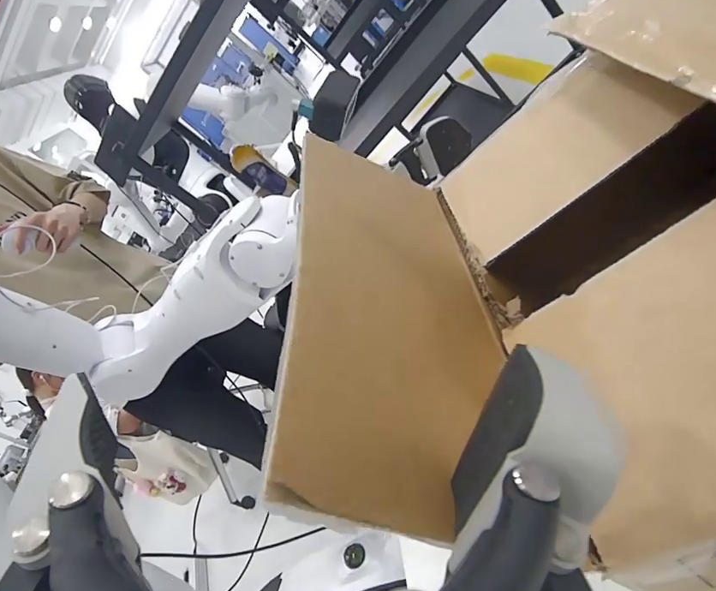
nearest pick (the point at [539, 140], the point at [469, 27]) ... point at [539, 140]
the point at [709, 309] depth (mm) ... 157
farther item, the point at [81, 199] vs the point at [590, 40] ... point at [81, 199]
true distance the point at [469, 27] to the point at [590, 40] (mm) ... 486
